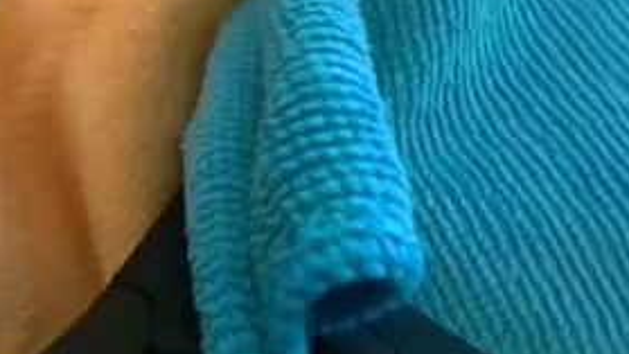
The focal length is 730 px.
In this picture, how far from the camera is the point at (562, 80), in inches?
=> 4.8 in.
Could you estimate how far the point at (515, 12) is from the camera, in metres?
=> 0.122 m.
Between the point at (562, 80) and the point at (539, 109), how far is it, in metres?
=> 0.006 m.
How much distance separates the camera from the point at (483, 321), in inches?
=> 4.3 in.
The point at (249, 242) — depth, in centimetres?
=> 8.0 cm.
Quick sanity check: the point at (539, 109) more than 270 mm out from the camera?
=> No.
